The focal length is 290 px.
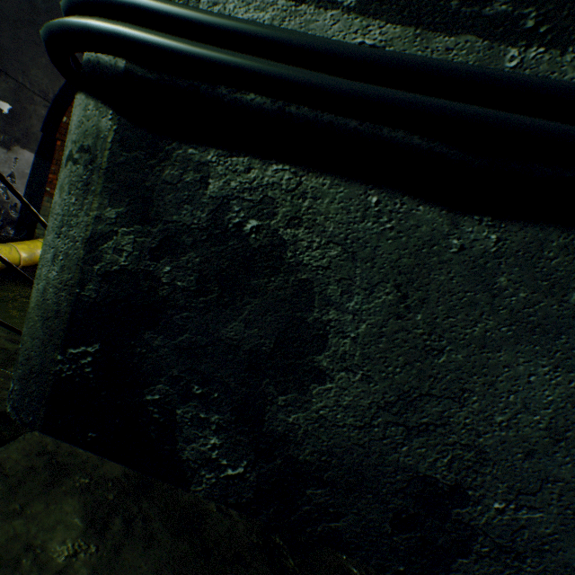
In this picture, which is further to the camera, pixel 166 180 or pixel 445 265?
pixel 166 180

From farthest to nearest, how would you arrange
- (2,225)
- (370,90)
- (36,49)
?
(2,225), (36,49), (370,90)

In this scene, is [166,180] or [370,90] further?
[166,180]

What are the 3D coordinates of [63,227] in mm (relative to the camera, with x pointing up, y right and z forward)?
(165, -620, 795)

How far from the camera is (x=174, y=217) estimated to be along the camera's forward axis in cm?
75

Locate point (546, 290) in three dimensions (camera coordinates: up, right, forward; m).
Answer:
(-0.01, 0.57, 0.64)

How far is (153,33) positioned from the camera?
0.65 meters

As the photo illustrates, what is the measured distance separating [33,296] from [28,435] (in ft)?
1.28

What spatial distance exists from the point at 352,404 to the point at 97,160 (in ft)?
3.04

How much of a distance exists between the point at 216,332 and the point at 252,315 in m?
0.11

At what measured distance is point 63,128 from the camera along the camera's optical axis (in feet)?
18.2

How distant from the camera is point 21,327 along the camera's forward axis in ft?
11.6

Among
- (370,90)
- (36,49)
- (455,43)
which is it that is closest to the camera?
(370,90)

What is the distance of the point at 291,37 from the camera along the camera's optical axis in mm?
632

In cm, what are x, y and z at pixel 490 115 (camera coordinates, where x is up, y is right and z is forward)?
(34, 40, 57)

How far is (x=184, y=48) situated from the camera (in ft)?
2.07

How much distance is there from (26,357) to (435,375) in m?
1.12

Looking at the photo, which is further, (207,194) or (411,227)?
(207,194)

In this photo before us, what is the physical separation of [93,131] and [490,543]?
141cm

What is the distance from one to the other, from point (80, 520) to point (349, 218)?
0.91m

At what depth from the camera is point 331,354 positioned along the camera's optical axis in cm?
72

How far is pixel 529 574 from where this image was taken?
2.13ft

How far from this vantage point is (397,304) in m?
0.70
